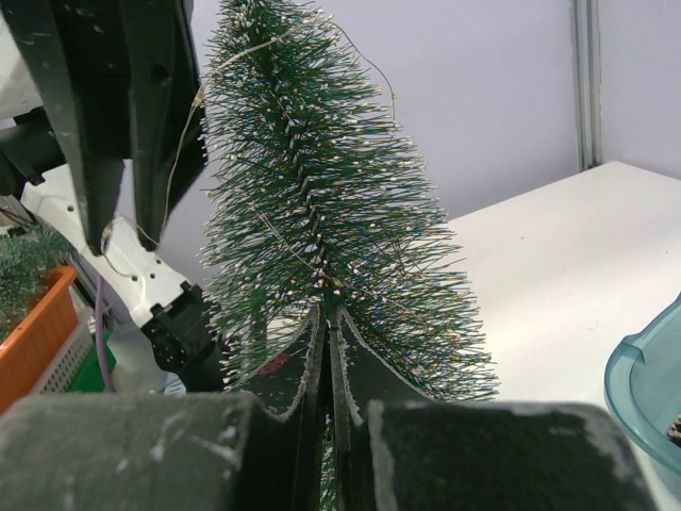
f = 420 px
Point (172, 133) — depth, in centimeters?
Point (172, 133) sits about 21.1 centimeters away.

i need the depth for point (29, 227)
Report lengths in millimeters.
It's 694 millimeters away.

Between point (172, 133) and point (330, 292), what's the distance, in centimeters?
approx 12.6 centimeters

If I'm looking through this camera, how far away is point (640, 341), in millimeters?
Roughly 330 millimeters.

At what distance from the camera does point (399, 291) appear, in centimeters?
Close to 16.0 centimeters.

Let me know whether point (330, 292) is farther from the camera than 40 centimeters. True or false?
false

